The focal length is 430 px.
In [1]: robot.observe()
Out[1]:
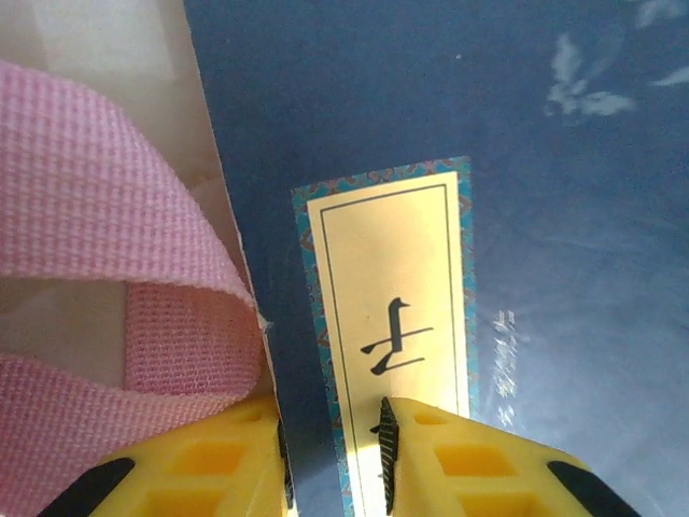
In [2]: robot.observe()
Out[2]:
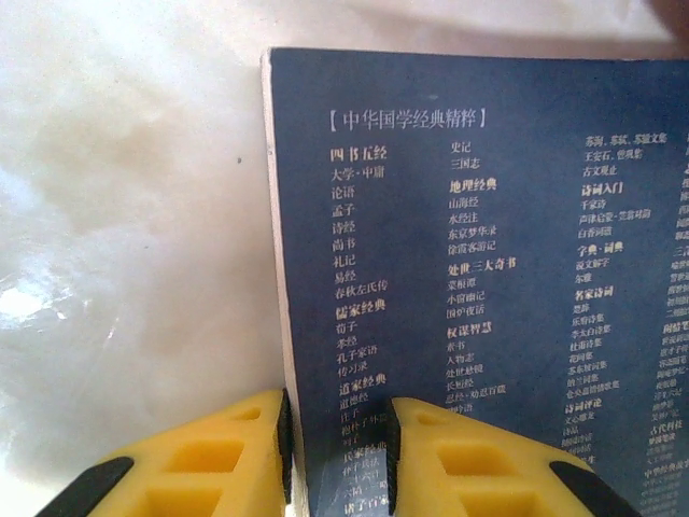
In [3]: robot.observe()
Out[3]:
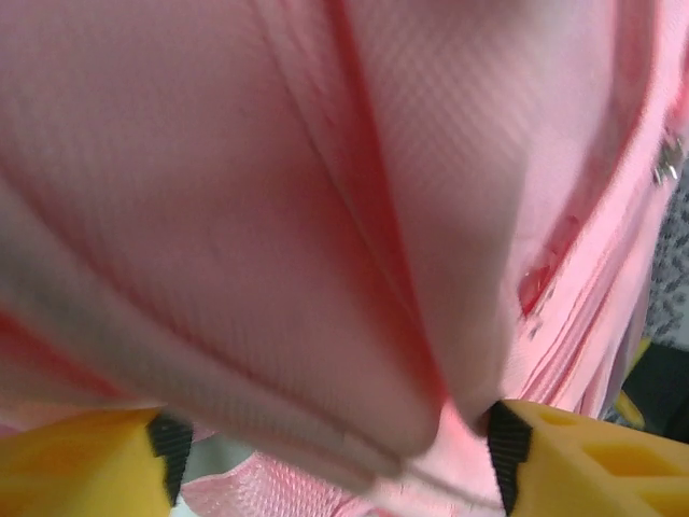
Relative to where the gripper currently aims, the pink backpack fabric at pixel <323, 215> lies 0.004 m to the left and 0.042 m up.
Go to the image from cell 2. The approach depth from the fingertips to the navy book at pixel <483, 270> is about 0.015 m.
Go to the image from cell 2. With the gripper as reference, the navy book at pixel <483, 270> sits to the right.
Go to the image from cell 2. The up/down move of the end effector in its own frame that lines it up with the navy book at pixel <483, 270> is 0.029 m up.
